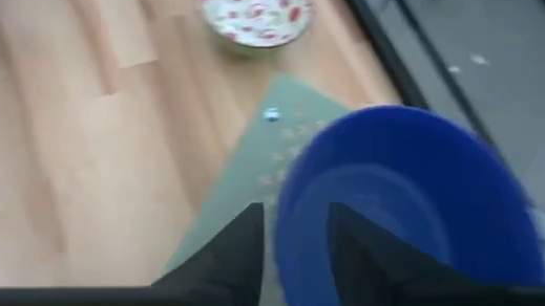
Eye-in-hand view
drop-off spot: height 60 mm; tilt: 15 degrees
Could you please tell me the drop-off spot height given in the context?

60 mm

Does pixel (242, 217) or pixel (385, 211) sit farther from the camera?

pixel (385, 211)

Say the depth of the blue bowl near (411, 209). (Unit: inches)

7.7 inches

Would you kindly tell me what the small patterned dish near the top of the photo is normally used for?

Holding food or small items

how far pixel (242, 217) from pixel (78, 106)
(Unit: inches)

12.2 inches

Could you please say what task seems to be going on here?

The gripper seems to be reaching toward or handling the large round vessel in front of it.

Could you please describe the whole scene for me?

A large, deep blue container sits on a light wood surface, partly over a flat grey-green piece, with two dark gripper fingers in front of it. A small patterned dish in white, red and green is near the top edge. The upper right shows a dark edge and a grey area beyond the wooden surface.

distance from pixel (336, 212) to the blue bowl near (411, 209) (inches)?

4.6 inches

